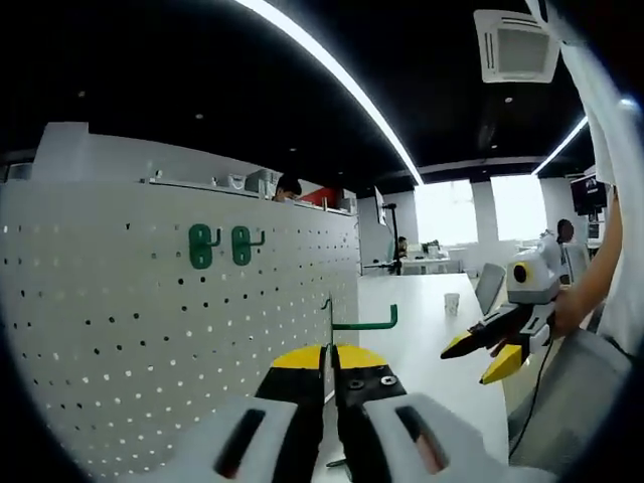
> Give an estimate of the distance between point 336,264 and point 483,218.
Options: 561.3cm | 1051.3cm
561.3cm
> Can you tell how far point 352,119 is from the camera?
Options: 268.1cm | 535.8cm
268.1cm
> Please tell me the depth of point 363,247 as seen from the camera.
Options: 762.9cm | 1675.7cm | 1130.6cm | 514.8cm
514.8cm
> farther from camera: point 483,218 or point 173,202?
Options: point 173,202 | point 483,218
point 483,218
